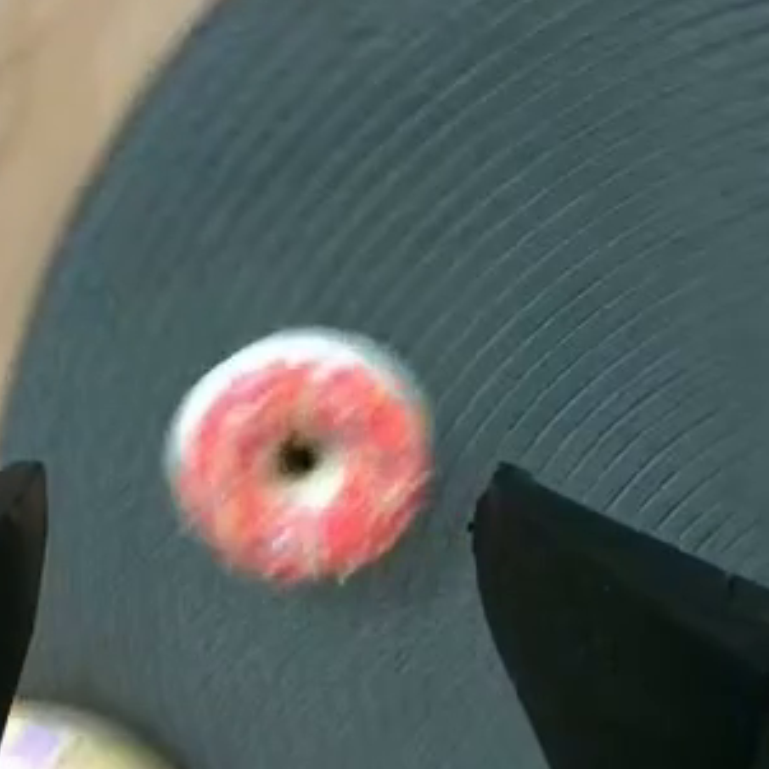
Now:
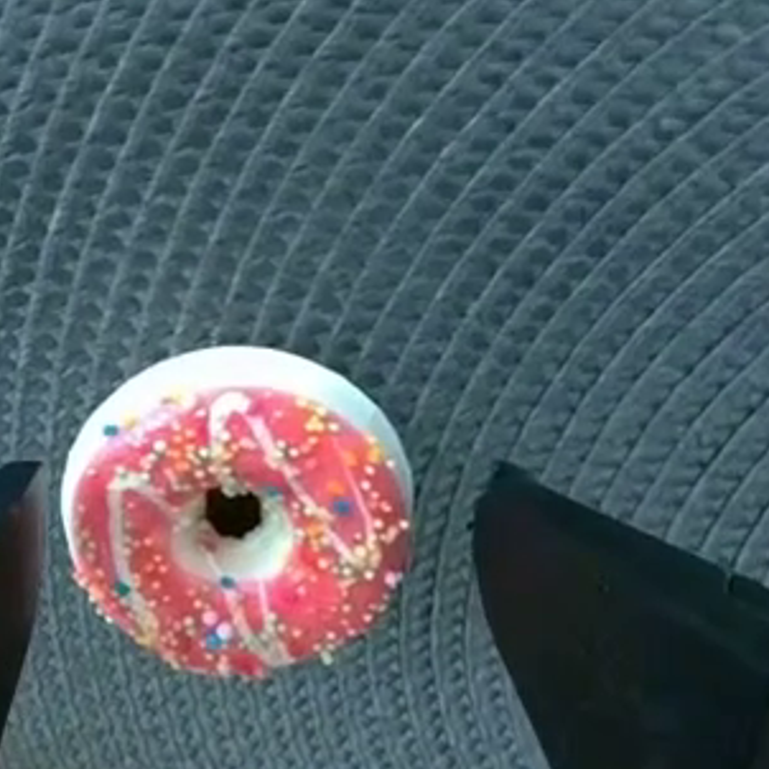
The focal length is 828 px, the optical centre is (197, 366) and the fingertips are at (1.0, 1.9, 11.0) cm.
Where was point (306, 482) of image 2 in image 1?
[360, 438]
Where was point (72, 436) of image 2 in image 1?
[195, 382]
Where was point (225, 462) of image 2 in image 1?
[304, 415]
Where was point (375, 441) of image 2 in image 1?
[415, 415]
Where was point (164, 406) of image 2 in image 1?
[270, 366]
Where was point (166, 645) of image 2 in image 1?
[235, 546]
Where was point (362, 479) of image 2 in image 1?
[401, 442]
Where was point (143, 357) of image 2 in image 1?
[255, 333]
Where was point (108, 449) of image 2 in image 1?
[225, 392]
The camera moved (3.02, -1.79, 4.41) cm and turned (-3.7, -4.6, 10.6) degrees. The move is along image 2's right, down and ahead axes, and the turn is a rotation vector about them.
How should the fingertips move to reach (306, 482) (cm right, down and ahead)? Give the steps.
Same point in image 1: (360, 438)
Lens distortion: small
Corrected for the turn = (360, 438) rotated by (3.7, 4.6, -10.6) degrees = (435, 348)
Disparity in y = 348 − 482 = -134 px
Pixels from centre = 348 − 366 = -18 px
Depth = (focal length × move down − pixels from centre × move ahead) ÷ disparity = (828 × (-1.79) − (-18) × 4.41) ÷ (-134) = (-1482.12 − (-79.38)) ÷ (-134) = -1402.74 ÷ (-134) = 10.5 cm
Right of the camera = (x − centre x) × depth ÷ focal length = (306 − 197) × 10.5 ÷ 828 = 1.4 cm
Down from the camera = (y − centre y) × depth ÷ focal length = (482 − 366) × 10.5 ÷ 828 = 1.5 cm
Offset = (right, down, depth) − fingertips = (1.4, 1.5, 10.5) − (1.0, 1.9, 11.0) = (0.4, -0.4, -0.5) cm
Would closing now pinch that exact spot? yes
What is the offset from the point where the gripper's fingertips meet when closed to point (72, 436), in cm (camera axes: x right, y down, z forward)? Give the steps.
Same point in image 1: (195, 382)
Lens distortion: small
Corrected for the turn = (195, 382) rotated by (3.7, 4.6, -10.6) degrees = (259, 323)
Disparity in x = 259 − 72 = 187 px
Pixels from centre = 259 − 197 = 62 px
Depth = (focal length × move right − pixels from centre × move ahead) ÷ disparity = (828 × 3.02 − 62 × 4.41) ÷ 187 = (2500.56 − 273.42) ÷ 187 = 2227.14 ÷ 187 = 11.9 cm
Right of the camera = (x − centre x) × depth ÷ focal length = (72 − 197) × 11.9 ÷ 828 = -1.8 cm
Down from the camera = (y − centre y) × depth ÷ focal length = (436 − 366) × 11.9 ÷ 828 = 1.0 cm
Offset = (right, down, depth) − fingertips = (-1.8, 1.0, 11.9) − (1.0, 1.9, 11.0) = (-2.8, -0.9, 0.9) cm
Would closing now pinch that exact spot? maybe
